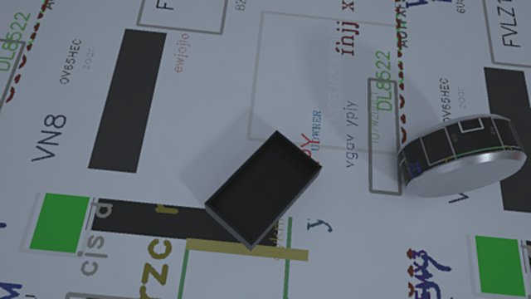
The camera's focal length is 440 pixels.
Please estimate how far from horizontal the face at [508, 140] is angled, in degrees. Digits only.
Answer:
21
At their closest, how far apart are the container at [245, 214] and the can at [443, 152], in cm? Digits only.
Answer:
5.9
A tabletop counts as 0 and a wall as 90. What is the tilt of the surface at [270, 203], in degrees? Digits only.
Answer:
0
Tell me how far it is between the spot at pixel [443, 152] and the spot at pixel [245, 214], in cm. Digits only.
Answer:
15.4
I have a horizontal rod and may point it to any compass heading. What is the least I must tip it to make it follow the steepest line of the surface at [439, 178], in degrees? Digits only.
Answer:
90
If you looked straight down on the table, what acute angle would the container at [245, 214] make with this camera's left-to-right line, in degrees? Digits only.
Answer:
49
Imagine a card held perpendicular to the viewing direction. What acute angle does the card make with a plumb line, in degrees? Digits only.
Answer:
66
